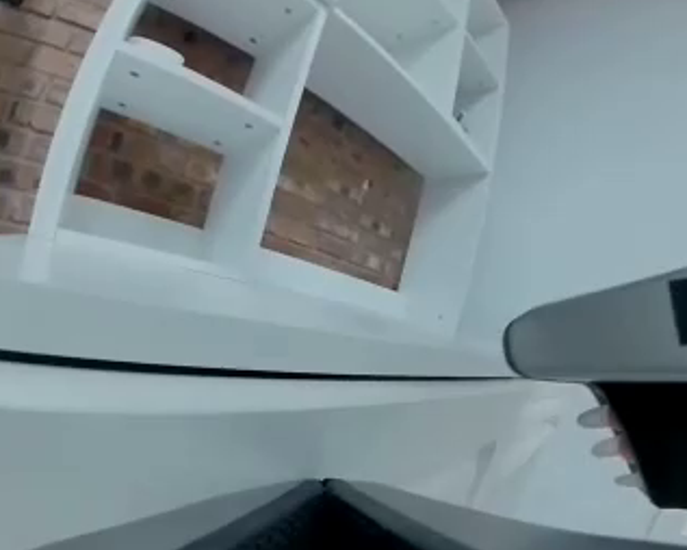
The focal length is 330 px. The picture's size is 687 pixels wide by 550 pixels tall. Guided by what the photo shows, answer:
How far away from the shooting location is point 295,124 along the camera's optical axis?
0.88 m

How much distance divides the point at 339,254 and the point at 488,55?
3.076 ft

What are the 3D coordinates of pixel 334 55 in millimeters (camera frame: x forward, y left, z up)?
(665, 14, 481)

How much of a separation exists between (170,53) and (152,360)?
0.54 m

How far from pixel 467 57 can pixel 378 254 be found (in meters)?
0.72

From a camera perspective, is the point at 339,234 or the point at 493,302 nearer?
the point at 339,234

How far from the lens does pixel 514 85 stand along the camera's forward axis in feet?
4.39

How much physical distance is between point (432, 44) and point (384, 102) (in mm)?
305

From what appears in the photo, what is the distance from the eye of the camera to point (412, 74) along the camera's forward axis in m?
0.91

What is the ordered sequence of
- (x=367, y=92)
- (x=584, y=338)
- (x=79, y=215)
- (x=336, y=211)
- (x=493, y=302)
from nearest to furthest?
1. (x=584, y=338)
2. (x=79, y=215)
3. (x=367, y=92)
4. (x=336, y=211)
5. (x=493, y=302)

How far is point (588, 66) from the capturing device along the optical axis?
44.11 inches

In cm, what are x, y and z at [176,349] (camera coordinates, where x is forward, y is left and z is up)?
(9.2, 5.1, -2.2)

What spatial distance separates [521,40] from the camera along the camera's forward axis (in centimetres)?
135.1

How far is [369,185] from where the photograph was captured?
110.5cm

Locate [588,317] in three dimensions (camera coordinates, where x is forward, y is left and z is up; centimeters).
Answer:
(9.3, -7.8, -1.2)

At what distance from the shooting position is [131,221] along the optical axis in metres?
0.55

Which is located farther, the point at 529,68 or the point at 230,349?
the point at 529,68

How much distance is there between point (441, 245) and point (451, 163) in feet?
0.89

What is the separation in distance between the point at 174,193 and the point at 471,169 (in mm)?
886

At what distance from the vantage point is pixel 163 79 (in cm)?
39.1

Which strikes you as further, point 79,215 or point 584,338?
point 79,215

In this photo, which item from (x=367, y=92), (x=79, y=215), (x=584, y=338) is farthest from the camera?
(x=367, y=92)

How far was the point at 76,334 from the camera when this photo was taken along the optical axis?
70 mm
